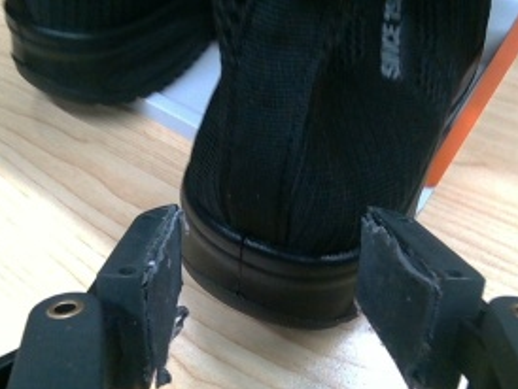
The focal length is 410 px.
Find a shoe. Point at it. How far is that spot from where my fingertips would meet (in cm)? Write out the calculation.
Where the fingertips would meet: pixel (269, 256), depth: about 11.2 cm
Shoe: pixel (103, 50), depth: about 19.1 cm
Ahead = object depth - fingertip depth = 19.1 - 11.2 = 7.9 cm
Right of the fingertips: about -7.1 cm
Down from the fingertips: about -9.0 cm
Straight-line distance = sqrt(ahead^2 + right^2 + down^2) = sqrt(7.9^2 + (-7.1)^2 + (-9.0)^2) = 13.9 cm
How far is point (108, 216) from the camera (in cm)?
19.4
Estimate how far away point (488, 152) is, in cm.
20.9
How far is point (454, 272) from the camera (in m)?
0.074
